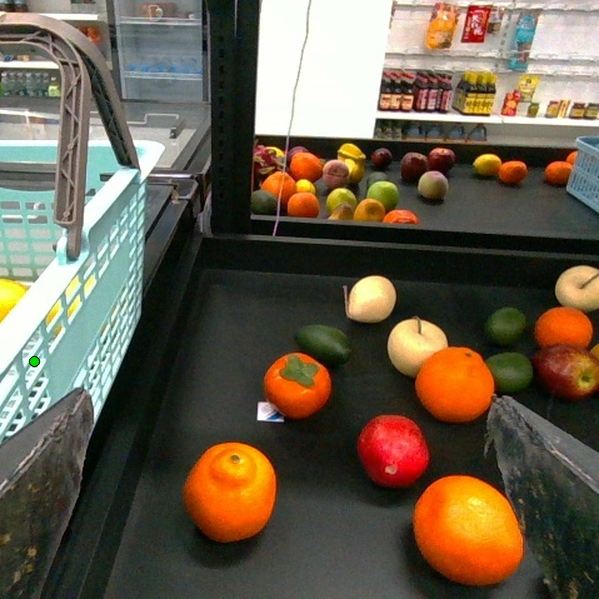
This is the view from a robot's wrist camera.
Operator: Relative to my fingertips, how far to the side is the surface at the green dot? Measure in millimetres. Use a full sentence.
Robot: Measured sideways from the fingers, the position of the surface at the green dot is 124mm to the left.
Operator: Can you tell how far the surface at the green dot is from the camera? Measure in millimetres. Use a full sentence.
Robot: The camera is separated from the surface at the green dot by 271mm.
